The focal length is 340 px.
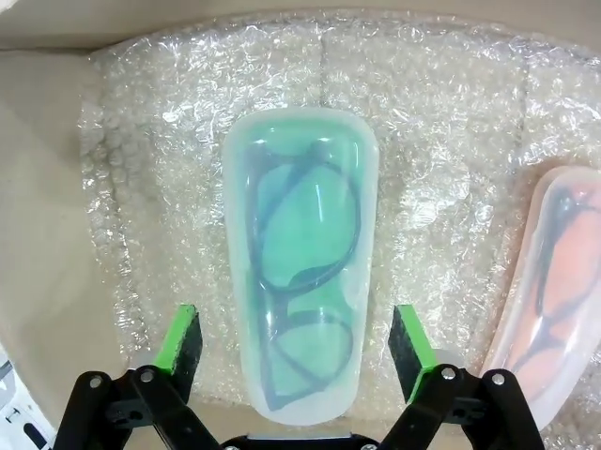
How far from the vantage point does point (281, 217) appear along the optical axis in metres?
0.133

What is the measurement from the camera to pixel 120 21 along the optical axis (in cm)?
10.6

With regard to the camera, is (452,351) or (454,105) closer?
(454,105)

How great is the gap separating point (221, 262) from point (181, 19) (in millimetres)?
121

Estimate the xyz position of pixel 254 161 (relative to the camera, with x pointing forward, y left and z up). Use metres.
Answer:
(0.128, 0.018, 0.027)

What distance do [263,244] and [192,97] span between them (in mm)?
76

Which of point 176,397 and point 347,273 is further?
point 347,273

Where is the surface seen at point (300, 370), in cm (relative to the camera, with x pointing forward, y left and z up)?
(16.3, 0.1, -7.0)

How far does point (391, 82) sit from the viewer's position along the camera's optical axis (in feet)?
0.410

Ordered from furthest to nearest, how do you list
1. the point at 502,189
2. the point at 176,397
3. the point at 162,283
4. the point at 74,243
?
the point at 162,283 > the point at 74,243 > the point at 502,189 > the point at 176,397

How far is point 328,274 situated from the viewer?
14.1cm

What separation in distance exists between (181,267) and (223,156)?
2.96 inches

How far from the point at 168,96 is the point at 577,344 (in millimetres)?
245

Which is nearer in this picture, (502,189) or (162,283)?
(502,189)

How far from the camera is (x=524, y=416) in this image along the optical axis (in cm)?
6.9

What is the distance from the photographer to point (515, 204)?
0.132 meters

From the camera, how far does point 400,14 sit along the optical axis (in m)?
0.109

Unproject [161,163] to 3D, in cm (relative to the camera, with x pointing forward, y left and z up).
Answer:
(16.0, 7.0, 3.5)

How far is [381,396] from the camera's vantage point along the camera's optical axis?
0.190 metres

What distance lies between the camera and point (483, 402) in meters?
0.082

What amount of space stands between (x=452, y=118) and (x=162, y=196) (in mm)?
143

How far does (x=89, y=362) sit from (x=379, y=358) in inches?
6.81

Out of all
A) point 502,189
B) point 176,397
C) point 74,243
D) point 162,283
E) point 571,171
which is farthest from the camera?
point 162,283
